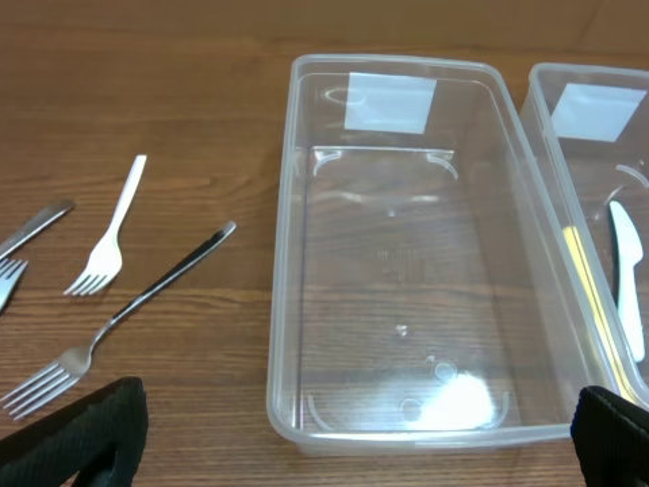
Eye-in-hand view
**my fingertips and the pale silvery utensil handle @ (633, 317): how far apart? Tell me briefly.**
34.9 cm in a straight line.

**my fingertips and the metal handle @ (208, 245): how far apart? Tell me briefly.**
30.9 cm in a straight line.

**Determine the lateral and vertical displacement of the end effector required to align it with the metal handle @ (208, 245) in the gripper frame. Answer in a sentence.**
It's 13.0 cm left and 9.3 cm down in the gripper's frame.

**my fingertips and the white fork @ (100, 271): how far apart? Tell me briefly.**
32.9 cm in a straight line.

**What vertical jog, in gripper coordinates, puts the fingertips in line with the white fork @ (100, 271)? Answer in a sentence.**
The gripper's vertical error to the white fork @ (100, 271), expressed in its own frame, is 10.1 cm down.

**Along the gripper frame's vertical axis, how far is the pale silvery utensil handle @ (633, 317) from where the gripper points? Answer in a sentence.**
Shift 14.0 cm down.

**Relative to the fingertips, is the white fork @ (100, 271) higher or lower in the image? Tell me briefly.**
The white fork @ (100, 271) is higher in the image.

